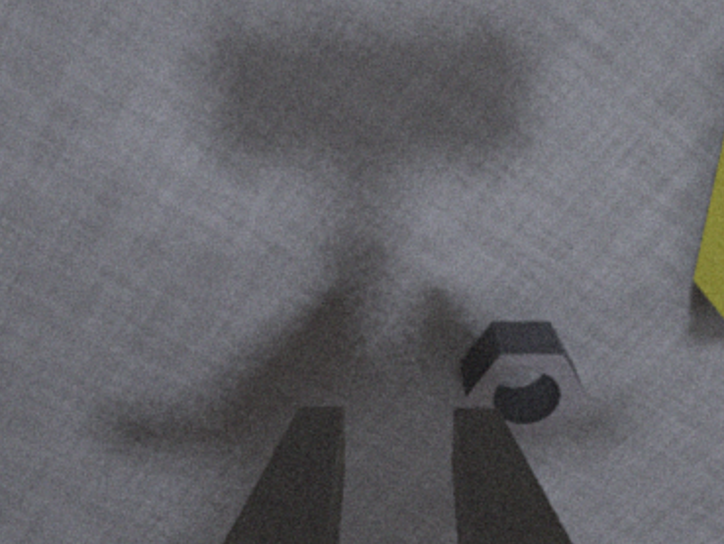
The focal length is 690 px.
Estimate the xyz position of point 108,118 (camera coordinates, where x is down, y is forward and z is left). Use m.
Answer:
(-0.034, 0.150, 0.055)

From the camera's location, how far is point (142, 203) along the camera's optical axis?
16.1 centimetres

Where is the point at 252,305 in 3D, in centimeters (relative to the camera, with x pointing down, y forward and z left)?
(0.8, 17.4, 2.7)

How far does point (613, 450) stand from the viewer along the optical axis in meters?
0.20

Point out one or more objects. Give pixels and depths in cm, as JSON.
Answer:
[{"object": "nut", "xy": [532, 399], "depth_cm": 18.1}]

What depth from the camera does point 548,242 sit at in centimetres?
16.4

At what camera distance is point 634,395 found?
0.19 meters

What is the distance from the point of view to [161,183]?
15.8cm

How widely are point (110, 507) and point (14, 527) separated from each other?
1.16 inches

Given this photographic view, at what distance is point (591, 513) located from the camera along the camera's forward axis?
8.26 inches

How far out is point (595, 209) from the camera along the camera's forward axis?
0.16 metres

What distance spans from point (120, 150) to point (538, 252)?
0.10 m

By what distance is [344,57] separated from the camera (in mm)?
143
